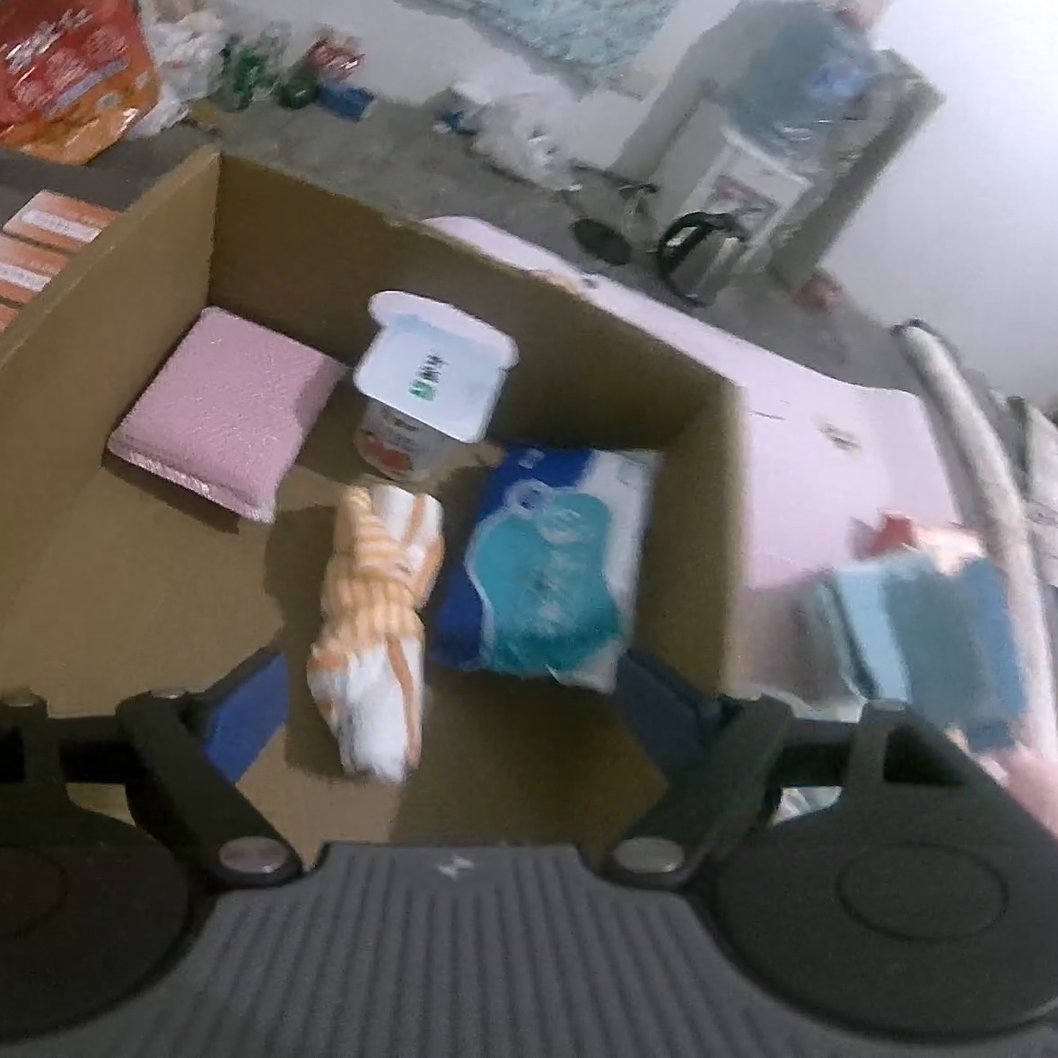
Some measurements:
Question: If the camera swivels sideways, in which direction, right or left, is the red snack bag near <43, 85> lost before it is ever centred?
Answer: Right

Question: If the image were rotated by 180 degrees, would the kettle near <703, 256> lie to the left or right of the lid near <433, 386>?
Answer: Left

